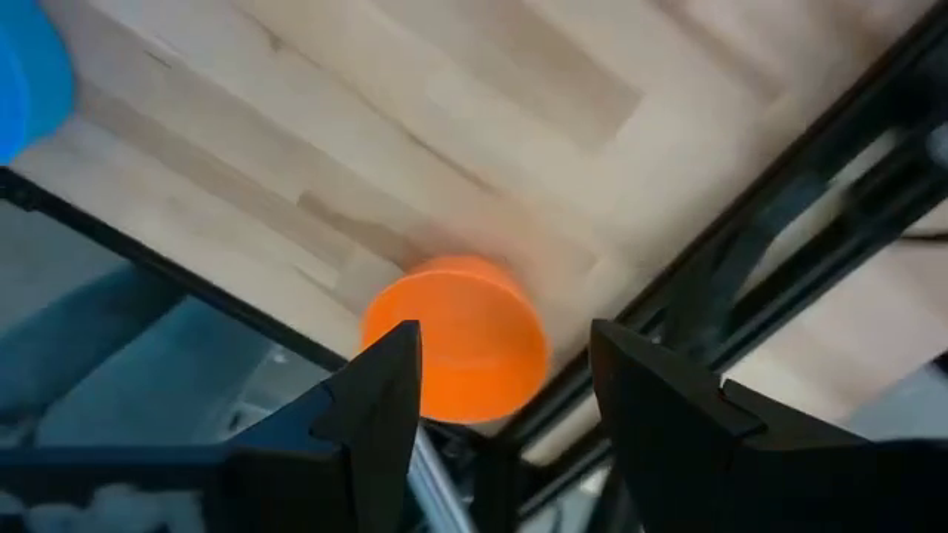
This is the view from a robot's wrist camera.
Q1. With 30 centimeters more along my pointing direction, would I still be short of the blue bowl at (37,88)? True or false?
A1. false

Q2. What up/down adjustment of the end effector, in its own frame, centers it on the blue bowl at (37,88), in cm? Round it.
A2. 5 centimeters up

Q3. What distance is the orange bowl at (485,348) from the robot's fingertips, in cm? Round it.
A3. about 23 centimeters

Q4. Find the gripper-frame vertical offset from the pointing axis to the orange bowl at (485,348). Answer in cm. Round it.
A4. 12 centimeters down

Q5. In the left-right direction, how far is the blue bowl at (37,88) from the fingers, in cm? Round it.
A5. 25 centimeters left

